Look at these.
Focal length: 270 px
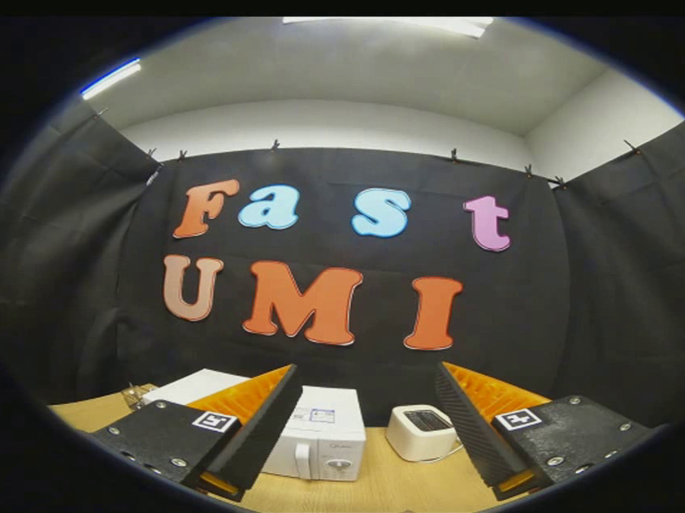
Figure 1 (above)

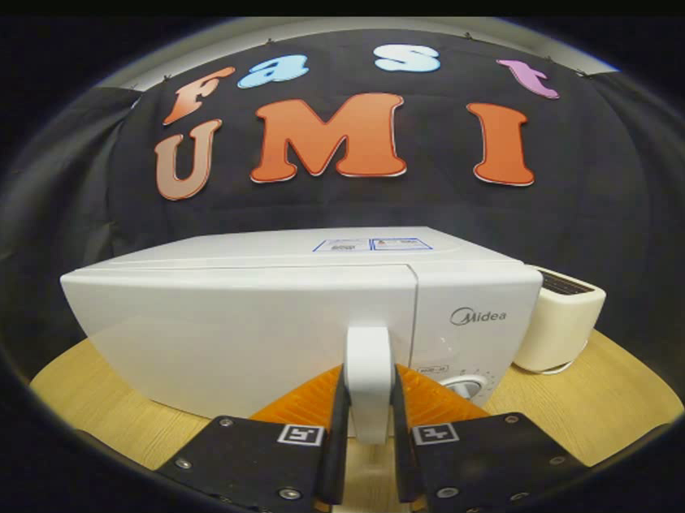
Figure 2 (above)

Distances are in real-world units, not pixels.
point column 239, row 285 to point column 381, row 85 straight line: 66 centimeters
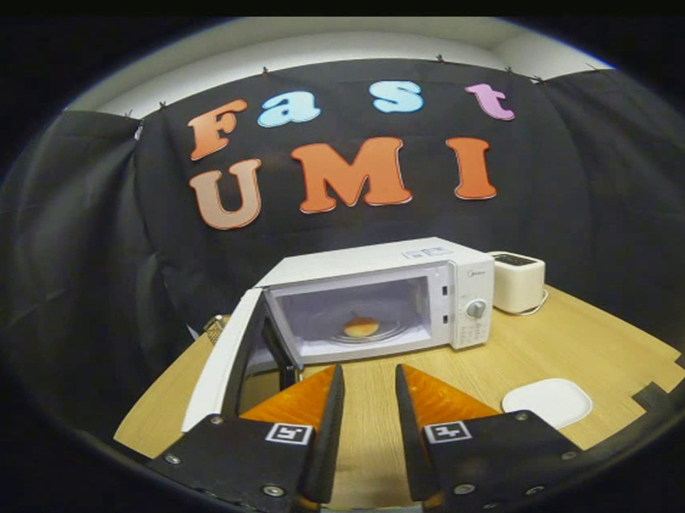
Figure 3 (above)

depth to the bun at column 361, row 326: 56 centimeters
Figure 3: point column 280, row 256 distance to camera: 93 centimeters
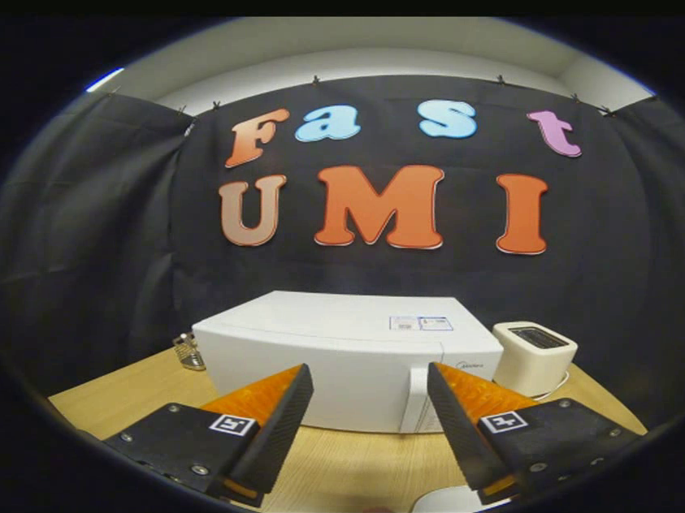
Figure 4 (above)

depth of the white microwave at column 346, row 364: 27 centimeters
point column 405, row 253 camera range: 73 centimeters
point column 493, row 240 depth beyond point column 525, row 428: 60 centimeters
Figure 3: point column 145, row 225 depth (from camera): 90 centimeters
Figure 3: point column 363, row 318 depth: 59 centimeters
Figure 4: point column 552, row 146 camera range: 59 centimeters
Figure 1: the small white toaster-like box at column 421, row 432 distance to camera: 45 centimeters
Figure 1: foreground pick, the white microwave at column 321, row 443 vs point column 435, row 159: the white microwave at column 321, row 443
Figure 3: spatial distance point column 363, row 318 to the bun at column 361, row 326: 3 centimeters
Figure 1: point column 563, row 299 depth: 75 centimeters
